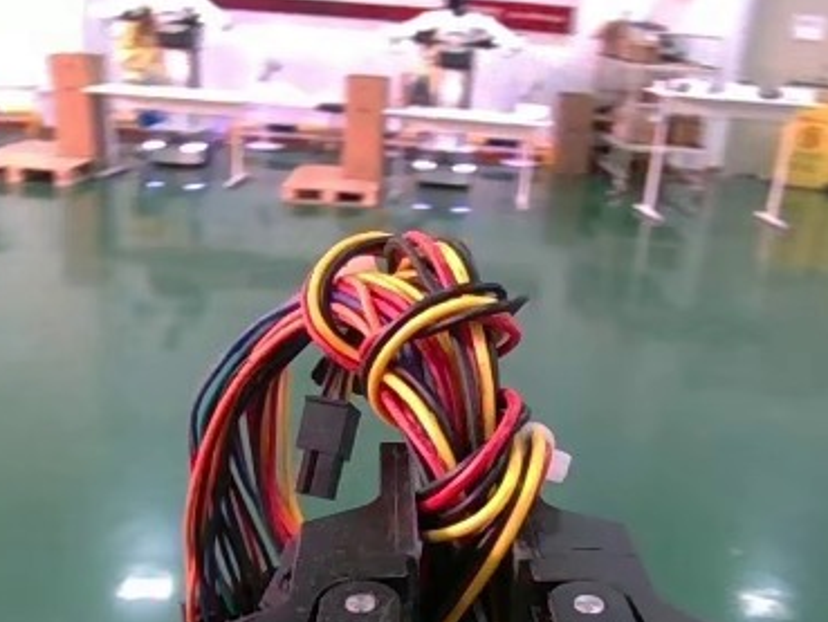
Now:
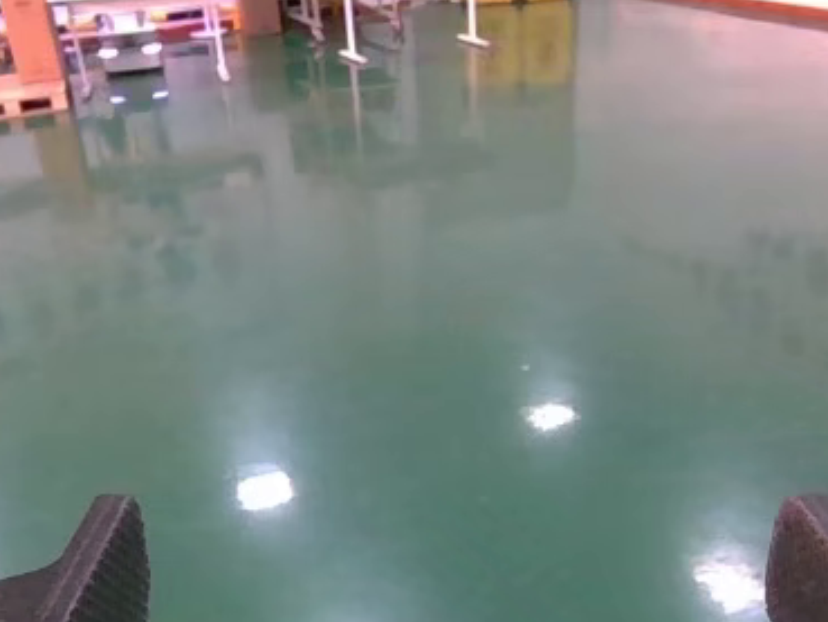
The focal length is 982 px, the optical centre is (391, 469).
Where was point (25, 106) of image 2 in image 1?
[340, 197]
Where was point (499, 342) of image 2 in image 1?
[716, 517]
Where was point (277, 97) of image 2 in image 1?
[566, 234]
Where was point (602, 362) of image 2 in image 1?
[824, 567]
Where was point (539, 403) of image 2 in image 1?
[743, 589]
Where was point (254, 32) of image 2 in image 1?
[561, 171]
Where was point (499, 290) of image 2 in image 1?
[730, 467]
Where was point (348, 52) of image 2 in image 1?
[644, 207]
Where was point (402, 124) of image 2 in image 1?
[682, 283]
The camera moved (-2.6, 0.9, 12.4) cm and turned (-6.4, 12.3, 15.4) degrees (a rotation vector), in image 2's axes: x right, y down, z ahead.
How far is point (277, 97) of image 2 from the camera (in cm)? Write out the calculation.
In image 1: (566, 234)
Lens distortion: small
Without the rotation = (566, 234) rotated by (6.4, -12.3, -15.4) degrees = (273, 107)
Shift in y = 107 - 97 = 10 px
Pixels from centre = 107 - 469 = -362 px
Depth = (focal length × move down - pixels from centre × move ahead) / shift = (982 × 0.9 - (-362) × 12.4) / 10 = (883.8 - (-4488.8)) / 10 = 5372.6 / 10 = 537.3 cm
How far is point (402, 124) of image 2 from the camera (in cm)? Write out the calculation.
In image 1: (682, 283)
Lens distortion: small
Without the rotation = (682, 283) rotated by (6.4, -12.3, -15.4) degrees = (397, 132)
Shift in y = 132 - 124 = 8 px, too small to triangulate
Estimated depth ≈ 486.0 cm
